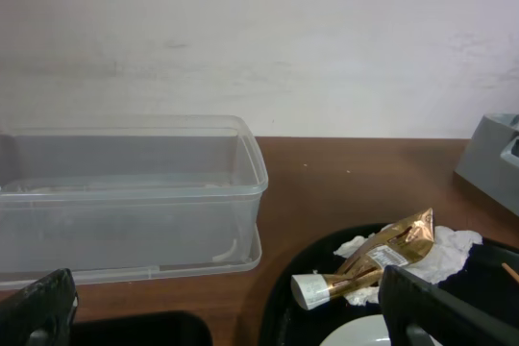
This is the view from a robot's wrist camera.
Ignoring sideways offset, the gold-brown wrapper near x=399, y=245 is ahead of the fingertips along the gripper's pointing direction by 0.17 m.
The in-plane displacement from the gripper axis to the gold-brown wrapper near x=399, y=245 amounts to 0.17 m right and 0.12 m down.
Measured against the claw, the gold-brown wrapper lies right.
